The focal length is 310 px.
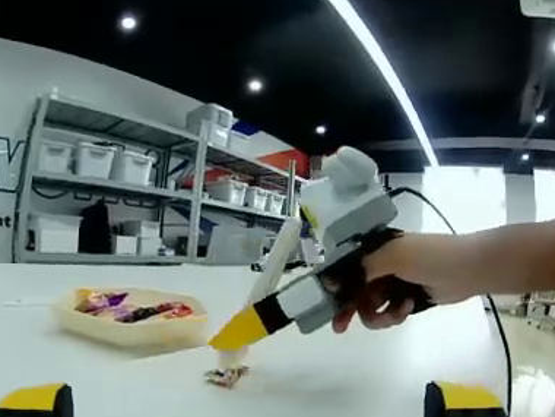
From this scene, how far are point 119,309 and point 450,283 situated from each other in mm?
347

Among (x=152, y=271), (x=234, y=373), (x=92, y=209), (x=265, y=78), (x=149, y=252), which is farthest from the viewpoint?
(x=265, y=78)

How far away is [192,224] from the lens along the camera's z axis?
2.552 meters

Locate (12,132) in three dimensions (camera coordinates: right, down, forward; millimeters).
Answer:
(-2126, -734, 1782)

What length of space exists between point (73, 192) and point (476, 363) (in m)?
2.851

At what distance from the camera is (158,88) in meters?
3.008

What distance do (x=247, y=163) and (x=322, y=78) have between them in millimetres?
1429

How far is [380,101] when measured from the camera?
3975mm

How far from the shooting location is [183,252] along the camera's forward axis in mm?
2784

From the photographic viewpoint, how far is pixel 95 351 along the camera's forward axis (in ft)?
0.789

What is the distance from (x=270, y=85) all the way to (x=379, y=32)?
5.298ft

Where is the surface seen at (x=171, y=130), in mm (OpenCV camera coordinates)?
(-904, -698, 2530)

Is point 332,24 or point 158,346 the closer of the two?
point 158,346

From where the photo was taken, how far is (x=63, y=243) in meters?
1.804

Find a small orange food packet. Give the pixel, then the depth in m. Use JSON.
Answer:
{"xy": [228, 375], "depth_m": 0.226}

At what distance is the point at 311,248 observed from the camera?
3.253 metres

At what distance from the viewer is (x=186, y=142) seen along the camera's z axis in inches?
111.41

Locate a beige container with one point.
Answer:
(135, 316)

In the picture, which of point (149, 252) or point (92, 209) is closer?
point (92, 209)
